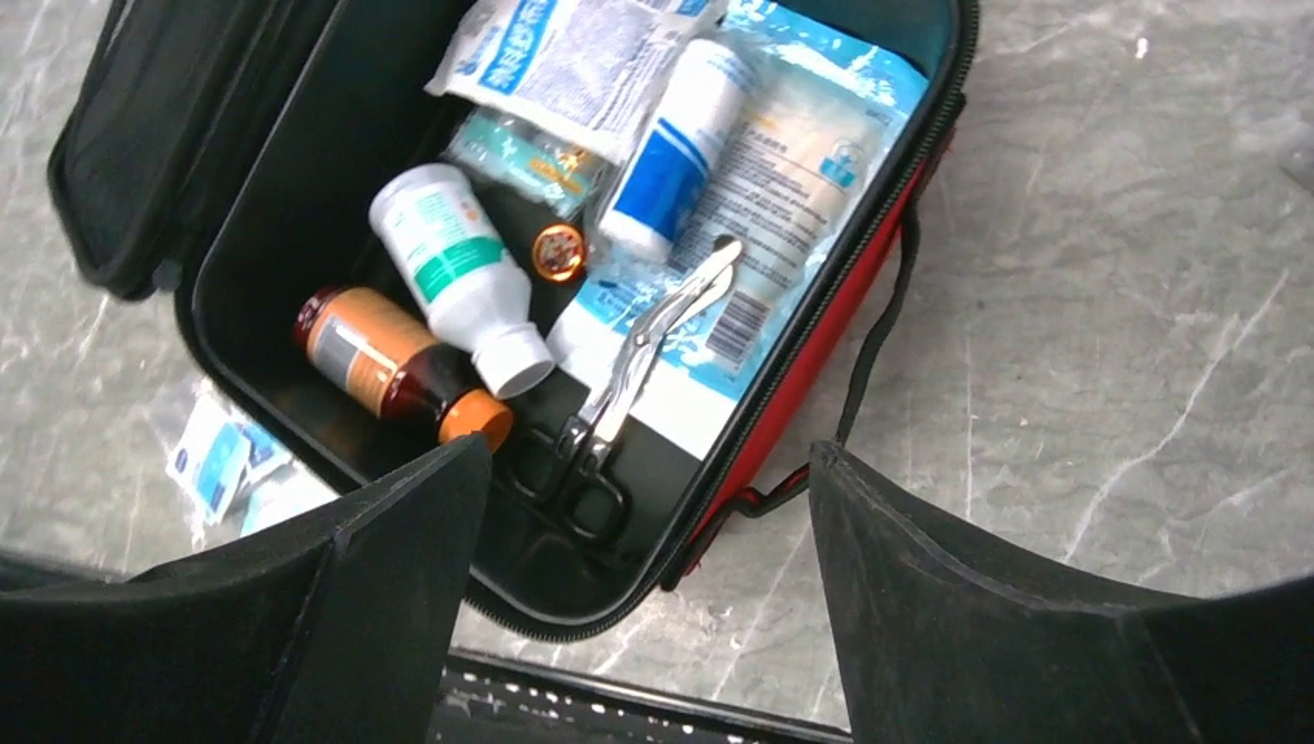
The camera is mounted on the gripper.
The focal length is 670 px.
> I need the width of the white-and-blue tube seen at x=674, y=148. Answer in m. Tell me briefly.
The white-and-blue tube seen at x=674, y=148 has a width of 0.028 m.
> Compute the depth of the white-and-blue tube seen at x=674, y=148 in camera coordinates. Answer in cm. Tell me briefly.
Looking through the camera, the white-and-blue tube seen at x=674, y=148 is about 25.0 cm away.
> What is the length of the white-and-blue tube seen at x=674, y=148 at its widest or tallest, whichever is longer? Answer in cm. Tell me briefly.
Along its longest axis, the white-and-blue tube seen at x=674, y=148 measures 8.6 cm.
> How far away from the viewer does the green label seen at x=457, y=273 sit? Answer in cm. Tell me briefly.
The distance between the lens and the green label seen at x=457, y=273 is 27.0 cm.
